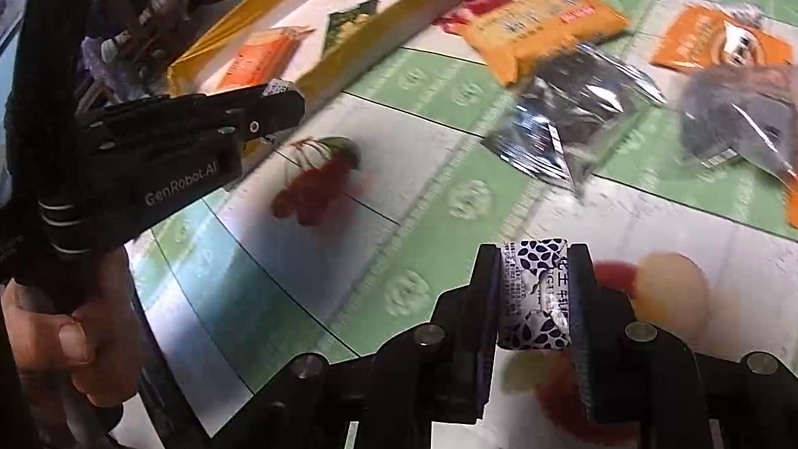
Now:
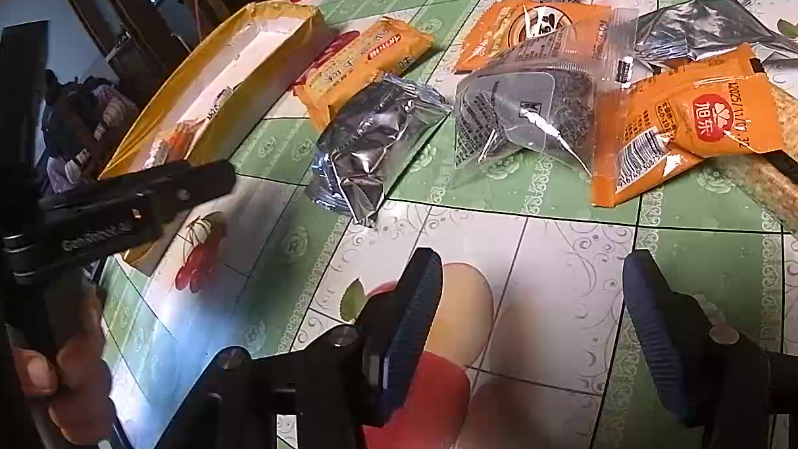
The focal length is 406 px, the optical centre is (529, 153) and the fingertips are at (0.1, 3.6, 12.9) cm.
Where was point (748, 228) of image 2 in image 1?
out of view
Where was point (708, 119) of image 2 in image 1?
out of view
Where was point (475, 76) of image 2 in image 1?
[709, 83]
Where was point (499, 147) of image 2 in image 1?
[730, 157]
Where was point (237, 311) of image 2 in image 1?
[380, 260]
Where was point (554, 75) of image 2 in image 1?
[790, 108]
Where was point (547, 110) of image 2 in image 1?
[784, 138]
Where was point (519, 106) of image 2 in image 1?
[759, 127]
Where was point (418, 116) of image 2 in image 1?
[631, 100]
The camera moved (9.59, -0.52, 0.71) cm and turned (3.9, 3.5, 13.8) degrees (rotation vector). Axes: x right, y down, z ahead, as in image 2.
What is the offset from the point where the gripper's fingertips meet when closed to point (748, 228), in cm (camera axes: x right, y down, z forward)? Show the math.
Match in image 1: out of view, so can't triangulate
Depth by eye ≈ 14.1 cm
Right of the camera ≈ 8.6 cm
Down from the camera ≈ 2.9 cm
Offset = (right, down, depth) - fingertips = (8.6, 2.9, 14.1) - (0.1, 3.6, 12.9) = (8.5, -0.7, 1.2) cm
Between the fingers? no
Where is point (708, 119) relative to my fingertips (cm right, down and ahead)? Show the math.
Match in image 1: out of view, so can't triangulate
Depth by eye ≈ 13.8 cm
Right of the camera ≈ 6.5 cm
Down from the camera ≈ -1.2 cm
Offset = (right, down, depth) - fingertips = (6.5, -1.2, 13.8) - (0.1, 3.6, 12.9) = (6.4, -4.8, 0.9) cm
Between the fingers? no
